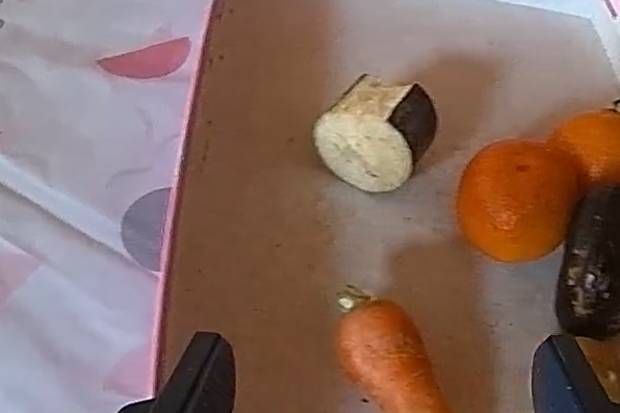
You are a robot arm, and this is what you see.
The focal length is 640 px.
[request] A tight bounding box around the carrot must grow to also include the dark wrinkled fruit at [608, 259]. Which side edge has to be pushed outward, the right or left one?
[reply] right
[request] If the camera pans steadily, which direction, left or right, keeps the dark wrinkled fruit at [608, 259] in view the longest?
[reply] right
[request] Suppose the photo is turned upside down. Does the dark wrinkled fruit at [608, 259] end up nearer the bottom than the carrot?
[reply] yes
